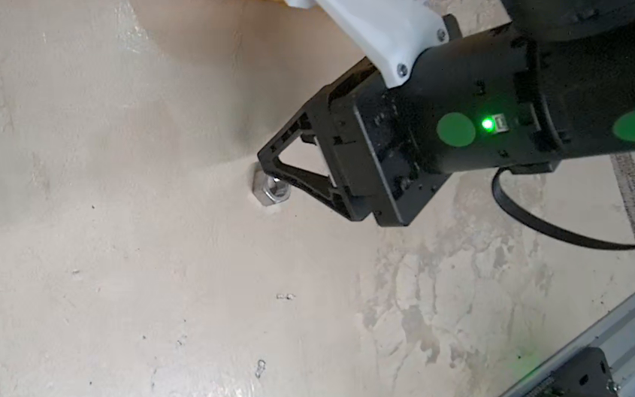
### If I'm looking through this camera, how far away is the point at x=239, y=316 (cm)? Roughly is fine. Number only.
33

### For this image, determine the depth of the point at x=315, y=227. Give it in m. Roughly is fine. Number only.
0.38

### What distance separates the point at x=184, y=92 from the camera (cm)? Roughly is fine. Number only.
33

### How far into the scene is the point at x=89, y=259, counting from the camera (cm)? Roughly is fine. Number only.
27

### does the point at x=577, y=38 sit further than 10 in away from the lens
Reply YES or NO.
NO

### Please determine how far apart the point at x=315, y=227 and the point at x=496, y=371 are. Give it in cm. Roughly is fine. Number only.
22

